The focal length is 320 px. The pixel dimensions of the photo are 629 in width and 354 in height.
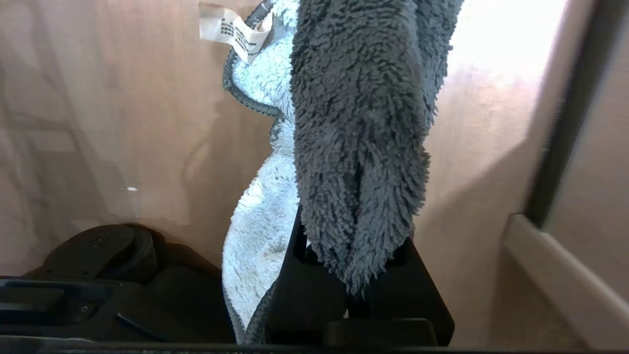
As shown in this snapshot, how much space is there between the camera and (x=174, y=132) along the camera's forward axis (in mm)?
452

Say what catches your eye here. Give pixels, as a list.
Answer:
- cloth (358, 123)
- paper label (231, 29)

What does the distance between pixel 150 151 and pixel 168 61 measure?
5.41 inches

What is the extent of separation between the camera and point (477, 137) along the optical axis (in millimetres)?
421

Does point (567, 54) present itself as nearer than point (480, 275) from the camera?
Yes

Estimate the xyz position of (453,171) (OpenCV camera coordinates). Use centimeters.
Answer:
(19.3, -1.2, 44.5)

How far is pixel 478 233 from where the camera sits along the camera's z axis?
0.484 meters

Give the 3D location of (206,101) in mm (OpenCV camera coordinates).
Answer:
(-153, -108, 430)

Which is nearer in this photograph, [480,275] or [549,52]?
[549,52]

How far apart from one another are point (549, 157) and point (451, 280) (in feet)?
0.797

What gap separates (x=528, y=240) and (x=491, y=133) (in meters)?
0.166

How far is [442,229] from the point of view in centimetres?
48.6

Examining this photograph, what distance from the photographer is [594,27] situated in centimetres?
34.5

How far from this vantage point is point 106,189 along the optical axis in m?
0.497

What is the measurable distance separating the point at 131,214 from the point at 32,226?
189mm

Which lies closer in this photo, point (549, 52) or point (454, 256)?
point (549, 52)

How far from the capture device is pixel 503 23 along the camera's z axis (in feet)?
1.185

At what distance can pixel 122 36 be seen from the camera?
0.403 metres
